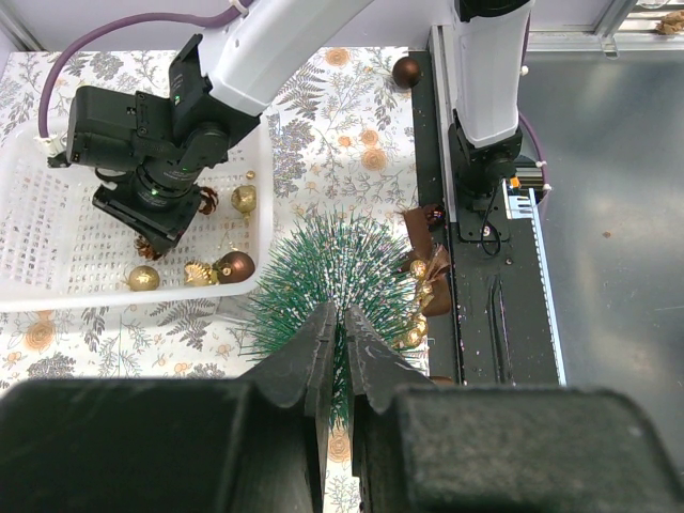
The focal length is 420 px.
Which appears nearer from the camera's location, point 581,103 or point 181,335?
point 181,335

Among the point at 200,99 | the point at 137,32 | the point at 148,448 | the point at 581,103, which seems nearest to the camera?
the point at 148,448

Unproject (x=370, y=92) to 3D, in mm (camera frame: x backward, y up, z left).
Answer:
(-688, 278, -44)

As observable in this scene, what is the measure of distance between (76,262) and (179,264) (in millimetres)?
151

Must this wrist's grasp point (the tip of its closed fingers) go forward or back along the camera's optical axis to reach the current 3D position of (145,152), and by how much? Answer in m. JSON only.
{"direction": "forward", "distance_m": 0.224}

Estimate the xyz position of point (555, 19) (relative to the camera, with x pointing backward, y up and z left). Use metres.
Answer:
(-0.714, 0.417, -0.367)

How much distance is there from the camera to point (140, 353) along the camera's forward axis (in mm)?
546

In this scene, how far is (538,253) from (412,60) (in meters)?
0.36

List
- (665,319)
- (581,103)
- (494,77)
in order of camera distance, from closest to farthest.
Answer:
(494,77), (665,319), (581,103)

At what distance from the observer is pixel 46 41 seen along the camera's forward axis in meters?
0.76

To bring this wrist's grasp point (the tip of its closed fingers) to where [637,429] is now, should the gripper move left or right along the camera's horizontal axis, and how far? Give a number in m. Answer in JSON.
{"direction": "right", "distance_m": 0.025}

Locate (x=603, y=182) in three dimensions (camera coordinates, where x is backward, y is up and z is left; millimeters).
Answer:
(-621, 118, -391)

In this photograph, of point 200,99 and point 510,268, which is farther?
point 510,268

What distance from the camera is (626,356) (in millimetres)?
533

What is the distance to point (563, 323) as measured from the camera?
1.803 ft

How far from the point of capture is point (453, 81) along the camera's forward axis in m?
0.69

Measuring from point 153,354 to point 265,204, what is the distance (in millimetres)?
250

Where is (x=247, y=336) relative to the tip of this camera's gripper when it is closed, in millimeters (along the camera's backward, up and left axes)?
(-403, -81, 125)

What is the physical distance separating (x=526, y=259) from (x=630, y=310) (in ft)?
0.49

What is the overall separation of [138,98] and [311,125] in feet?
1.10

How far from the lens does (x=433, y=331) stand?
0.56 meters

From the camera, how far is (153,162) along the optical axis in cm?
39.5

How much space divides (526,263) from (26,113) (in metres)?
0.83

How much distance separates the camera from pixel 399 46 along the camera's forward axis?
2.508 feet

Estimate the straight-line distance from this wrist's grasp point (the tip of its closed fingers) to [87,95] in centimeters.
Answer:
32.8

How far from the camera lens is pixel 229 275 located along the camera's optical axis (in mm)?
534

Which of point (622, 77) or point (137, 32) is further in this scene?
point (137, 32)
